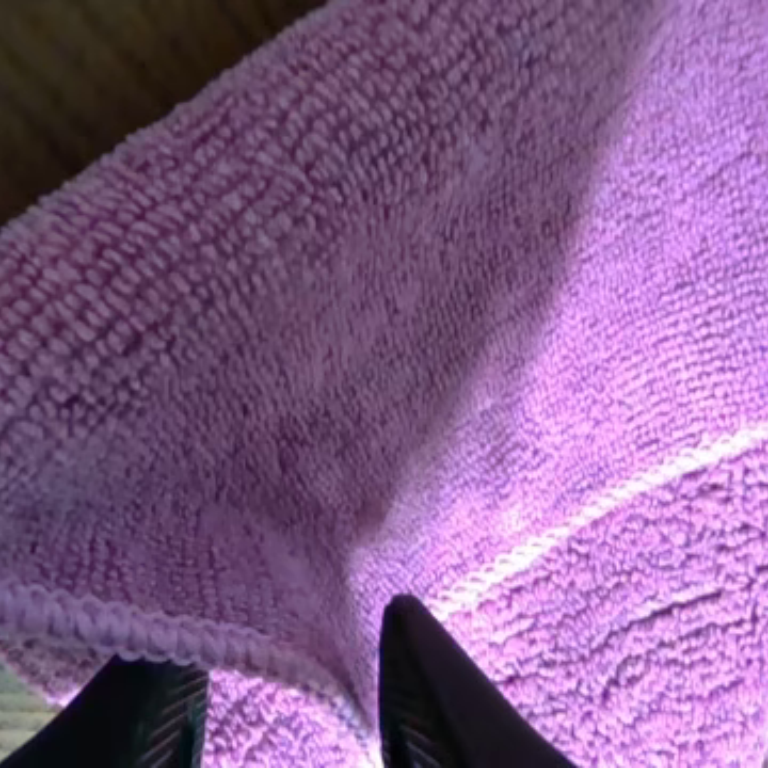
Q1. Say how the jaws should travel, in their own frame, to arrive at the purple microfibre cloth @ (440,333).
1: left 2.1 cm / up 3.7 cm / forward 1.6 cm
2: left 2.1 cm / down 3.7 cm / forward 1.6 cm
3: right 2.1 cm / up 3.7 cm / forward 1.6 cm
4: right 2.1 cm / down 3.7 cm / forward 1.6 cm
A1. 3

